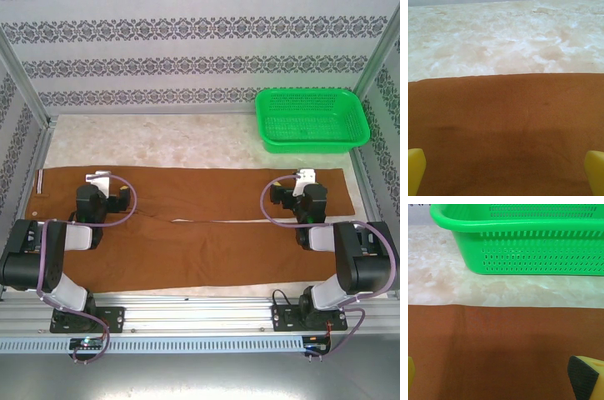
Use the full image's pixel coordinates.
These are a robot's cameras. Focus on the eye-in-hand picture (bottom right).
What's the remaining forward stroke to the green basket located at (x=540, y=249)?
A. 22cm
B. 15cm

B. 15cm

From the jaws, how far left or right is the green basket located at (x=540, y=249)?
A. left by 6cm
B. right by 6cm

B. right by 6cm

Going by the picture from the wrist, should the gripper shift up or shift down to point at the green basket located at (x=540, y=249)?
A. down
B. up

B. up

